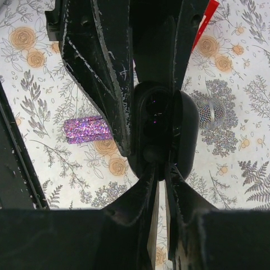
Prompt: How far must I push the gripper forward so the fingertips line up with the open case @ column 158, row 129, in cm? Round it. Don't use digits.
Response: Two centimetres.

